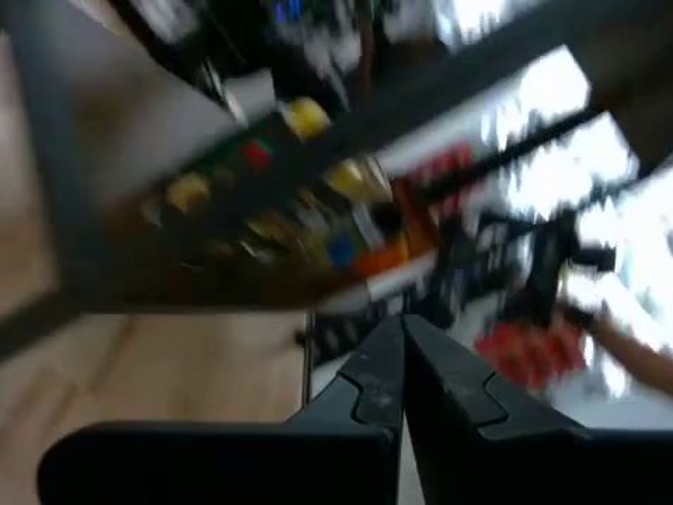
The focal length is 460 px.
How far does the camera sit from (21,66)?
0.754 ft

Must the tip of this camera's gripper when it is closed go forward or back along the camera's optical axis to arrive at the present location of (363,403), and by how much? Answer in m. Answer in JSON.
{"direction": "back", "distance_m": 0.045}

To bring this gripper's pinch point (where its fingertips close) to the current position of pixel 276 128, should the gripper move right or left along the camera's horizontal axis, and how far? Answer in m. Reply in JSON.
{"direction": "left", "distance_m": 0.045}

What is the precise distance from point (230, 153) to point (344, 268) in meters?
0.186

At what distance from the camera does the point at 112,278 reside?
0.209 meters

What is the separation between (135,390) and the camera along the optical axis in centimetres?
33.8

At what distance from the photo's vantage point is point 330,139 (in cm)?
19.5

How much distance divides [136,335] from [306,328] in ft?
1.022

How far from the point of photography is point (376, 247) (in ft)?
1.315

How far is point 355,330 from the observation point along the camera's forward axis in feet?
2.933

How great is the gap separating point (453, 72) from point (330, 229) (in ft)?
0.638

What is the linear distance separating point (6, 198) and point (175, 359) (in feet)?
0.566

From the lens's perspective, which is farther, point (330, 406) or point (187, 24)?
point (187, 24)

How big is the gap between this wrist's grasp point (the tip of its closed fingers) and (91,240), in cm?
16.5

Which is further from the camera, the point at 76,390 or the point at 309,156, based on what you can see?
the point at 76,390

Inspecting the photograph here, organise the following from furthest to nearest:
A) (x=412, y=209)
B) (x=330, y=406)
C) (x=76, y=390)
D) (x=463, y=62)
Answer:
1. (x=412, y=209)
2. (x=76, y=390)
3. (x=463, y=62)
4. (x=330, y=406)

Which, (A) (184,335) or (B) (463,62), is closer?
(B) (463,62)

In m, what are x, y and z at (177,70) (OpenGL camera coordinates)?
(-0.221, 0.253, -0.640)

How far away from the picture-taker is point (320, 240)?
1.208 ft

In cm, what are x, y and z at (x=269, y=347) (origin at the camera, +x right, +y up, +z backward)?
(-7.8, -11.1, -53.5)

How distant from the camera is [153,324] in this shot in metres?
0.385

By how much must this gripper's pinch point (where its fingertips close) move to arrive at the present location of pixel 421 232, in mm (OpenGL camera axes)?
(65, 39, -313)

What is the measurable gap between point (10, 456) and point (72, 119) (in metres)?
0.182

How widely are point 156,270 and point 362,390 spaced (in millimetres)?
171

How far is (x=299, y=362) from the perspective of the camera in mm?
582

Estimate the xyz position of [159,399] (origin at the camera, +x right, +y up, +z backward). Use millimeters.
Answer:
(-137, -114, -354)

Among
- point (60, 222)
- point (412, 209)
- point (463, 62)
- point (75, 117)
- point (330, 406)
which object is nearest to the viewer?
point (330, 406)
